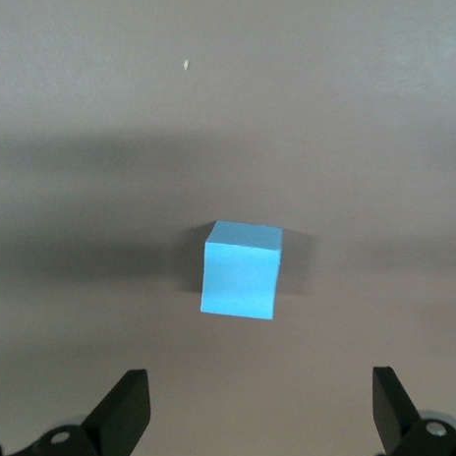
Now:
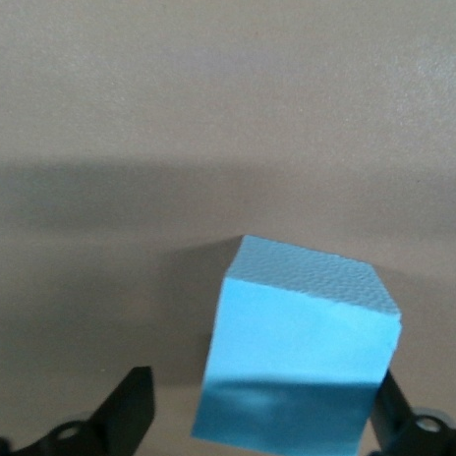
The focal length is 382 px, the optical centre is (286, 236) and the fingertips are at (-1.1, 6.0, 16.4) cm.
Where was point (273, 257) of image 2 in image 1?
[230, 230]
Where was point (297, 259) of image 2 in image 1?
[242, 230]
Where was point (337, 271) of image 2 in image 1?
[259, 233]
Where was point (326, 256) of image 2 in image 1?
[257, 226]
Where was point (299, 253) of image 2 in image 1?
[244, 226]
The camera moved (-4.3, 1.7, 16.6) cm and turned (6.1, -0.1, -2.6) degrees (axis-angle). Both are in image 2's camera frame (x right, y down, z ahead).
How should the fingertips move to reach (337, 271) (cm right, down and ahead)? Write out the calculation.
Match in image 1: (259, 233)
Lens distortion: small
With the camera's turn undone = (259, 233) rotated by (-6.1, 0.1, 2.6) degrees = (259, 273)
Shift in x = 259 − 337 = -78 px
Pixels from centre = 259 − 286 = -27 px
Depth = (focal length × move right − pixels from centre × move ahead) / shift = (382 × (-4.3) − (-27) × 16.6) / (-78) = (-1642.6 − (-448.2)) / (-78) = -1194.4 / (-78) = 15.3 cm
Right of the camera = (x − centre x) × depth / focal length = (337 − 286) × 15.3 / 382 = 2.0 cm
Down from the camera = (y − centre y) × depth / focal length = (271 − 236) × 15.3 / 382 = 1.4 cm
Offset = (right, down, depth) − fingertips = (2.0, 1.4, 15.3) − (-1.1, 6.0, 16.4) = (3.1, -4.6, -1.1) cm
Would closing now pinch that exact spot? no
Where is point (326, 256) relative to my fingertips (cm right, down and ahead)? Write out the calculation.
Match in image 1: (257, 226)
Lens distortion: small
With the camera's turn undone = (257, 226) rotated by (-6.1, 0.1, 2.6) degrees = (257, 265)
Shift in x = 257 − 326 = -69 px
Pixels from centre = 257 − 286 = -29 px
Depth = (focal length × move right − pixels from centre × move ahead) / shift = (382 × (-4.3) − (-29) × 16.6) / (-69) = (-1642.6 − (-481.4)) / (-69) = -1161.2 / (-69) = 16.8 cm
Right of the camera = (x − centre x) × depth / focal length = (326 − 286) × 16.8 / 382 = 1.8 cm
Down from the camera = (y − centre y) × depth / focal length = (256 − 236) × 16.8 / 382 = 0.9 cm
Offset = (right, down, depth) − fingertips = (1.8, 0.9, 16.8) − (-1.1, 6.0, 16.4) = (2.9, -5.1, 0.4) cm
Would closing now pinch that exact spot? no
